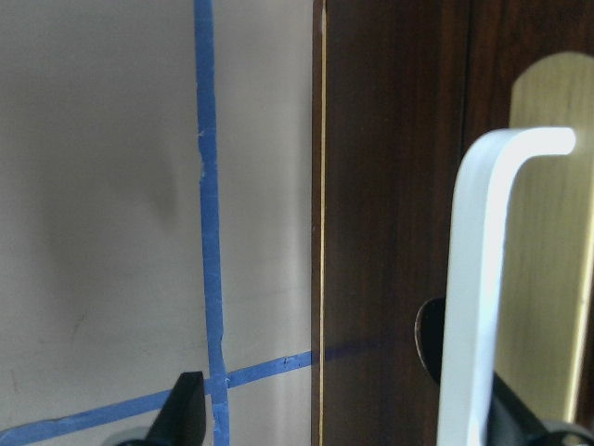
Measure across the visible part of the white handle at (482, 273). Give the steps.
Real size ≈ 8.9 cm
Edge pixels: (438, 422), (525, 129)
Apparent size = √((525 − 438)² + (422 − 129)²) = 306 px
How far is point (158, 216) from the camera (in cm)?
22.8
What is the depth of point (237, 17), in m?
0.231
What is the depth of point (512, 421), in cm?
11.1
